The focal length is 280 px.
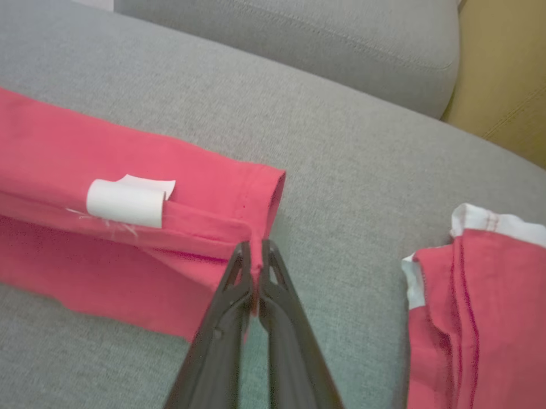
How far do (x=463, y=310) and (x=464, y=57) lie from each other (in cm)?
50.7

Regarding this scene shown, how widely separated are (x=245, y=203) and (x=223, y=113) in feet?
0.378

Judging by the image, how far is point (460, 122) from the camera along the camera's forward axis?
44.7 centimetres

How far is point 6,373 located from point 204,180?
0.442 feet

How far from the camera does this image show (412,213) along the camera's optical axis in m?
0.217

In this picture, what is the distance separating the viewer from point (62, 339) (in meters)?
0.126

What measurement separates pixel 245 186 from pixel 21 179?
3.75 inches

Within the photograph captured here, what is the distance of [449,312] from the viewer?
0.485 ft

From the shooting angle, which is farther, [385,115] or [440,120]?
[440,120]

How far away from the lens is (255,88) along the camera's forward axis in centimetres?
25.7

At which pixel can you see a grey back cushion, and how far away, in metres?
(314, 40), 0.411 metres

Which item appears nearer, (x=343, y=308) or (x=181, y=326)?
(x=181, y=326)

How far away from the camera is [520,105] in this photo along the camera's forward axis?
366mm

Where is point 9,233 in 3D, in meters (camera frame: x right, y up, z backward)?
(-0.137, -0.015, -0.133)

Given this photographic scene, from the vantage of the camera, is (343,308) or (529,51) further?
(529,51)

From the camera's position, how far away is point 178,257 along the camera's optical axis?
11.0 centimetres

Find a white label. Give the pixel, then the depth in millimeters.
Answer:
(127, 201), 98 millimeters

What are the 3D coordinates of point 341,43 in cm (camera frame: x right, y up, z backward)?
(9.4, 22.2, -41.0)

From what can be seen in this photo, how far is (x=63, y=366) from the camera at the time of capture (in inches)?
4.77
